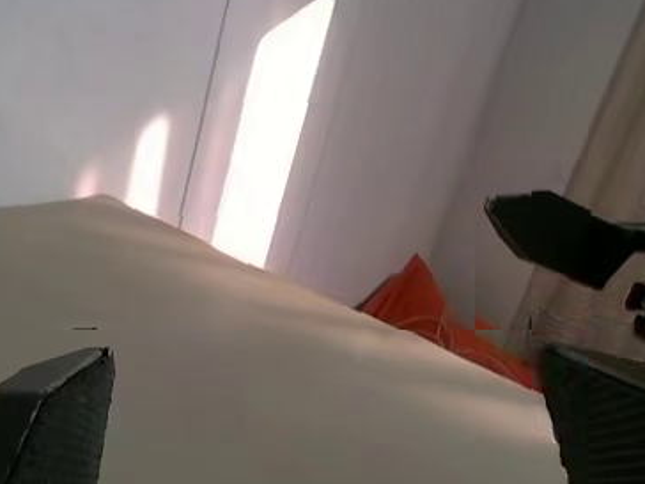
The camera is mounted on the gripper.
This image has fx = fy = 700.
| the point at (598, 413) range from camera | 0.089 m |
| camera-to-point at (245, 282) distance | 0.793 m |
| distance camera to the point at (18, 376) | 0.080 m |
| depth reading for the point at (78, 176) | 0.828 m |
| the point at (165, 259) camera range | 0.786 m |
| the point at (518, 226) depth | 0.249 m |
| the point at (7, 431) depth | 0.067 m |
